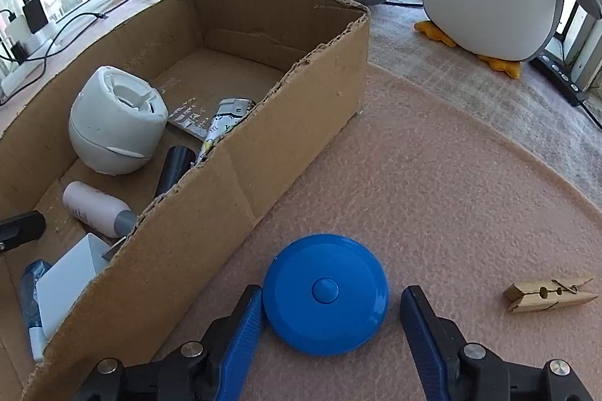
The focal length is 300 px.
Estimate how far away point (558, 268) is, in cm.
12.9
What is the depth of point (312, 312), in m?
0.107
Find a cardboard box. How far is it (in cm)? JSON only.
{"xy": [291, 51], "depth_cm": 17.5}
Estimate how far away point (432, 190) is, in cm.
15.1
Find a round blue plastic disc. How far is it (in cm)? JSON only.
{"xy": [324, 287], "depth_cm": 11.0}
